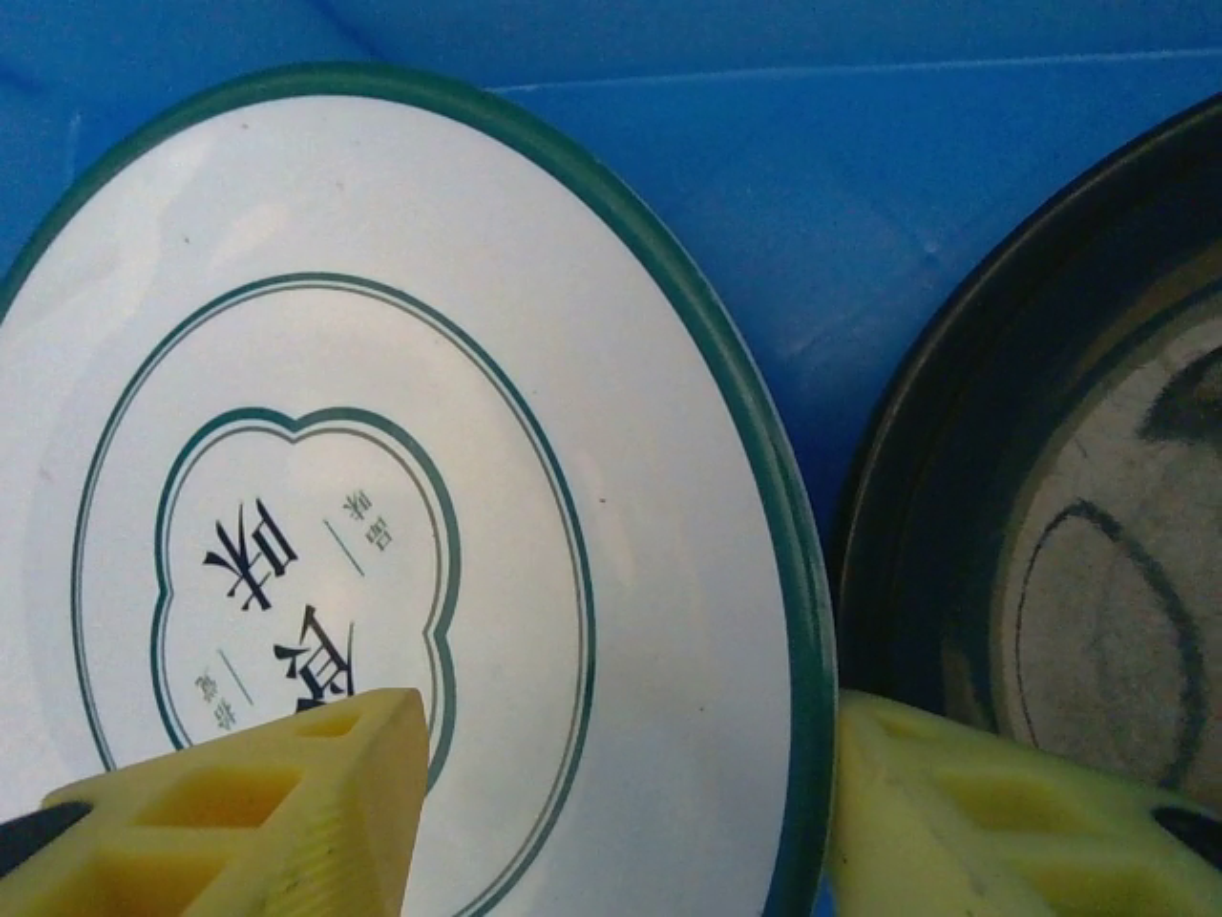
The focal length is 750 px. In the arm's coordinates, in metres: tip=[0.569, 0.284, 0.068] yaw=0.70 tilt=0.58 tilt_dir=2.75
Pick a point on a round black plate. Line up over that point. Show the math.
Round black plate: at (1070, 535)
Going straight down, the gripper lands at: (630, 713)
Offset right in the picture ≈ 0.057 m
Offset up in the picture ≈ 0.024 m
Picture right, in the arm's axes = (cos(yaw), sin(yaw)) = (cos(0.70), sin(0.70)) = (0.765, 0.644)
Picture up, in the arm's axes = (-sin(yaw), cos(yaw)) = (-0.644, 0.765)
Move = offset right · picture right + offset up · picture up = 0.057 · (0.765, 0.644) + 0.024 · (-0.644, 0.765) = (0.028, 0.055) m
Target = tip + move = (0.569, 0.284) + (0.028, 0.055) = (0.597, 0.339) m
Length of the move = √(0.028² + 0.055²) = 0.062 m
Lined up before the move (within 0.02 m)? 0.062 ≥ 0.02, so no
